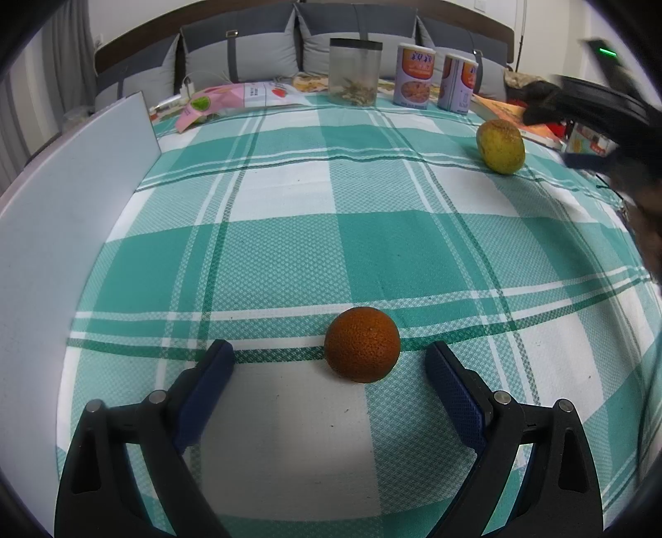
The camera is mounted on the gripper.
Input: Of the two, pixel (478, 98) and pixel (213, 420), which one is farther back?
Output: I think pixel (478, 98).
Input: Determine the distance from pixel (213, 420) to pixel (256, 316). Answer in centimeters.
Output: Around 5.7 centimeters, point to point.
Input: If you stretched a string from pixel (291, 383) straight to pixel (438, 262), how long would it be? Answer in centimeters.
Output: About 10.9 centimeters apart.
Input: How much more remote from the camera is pixel (438, 262) than pixel (361, 387)? Answer in centimeters.
Output: 4.2 centimeters behind.
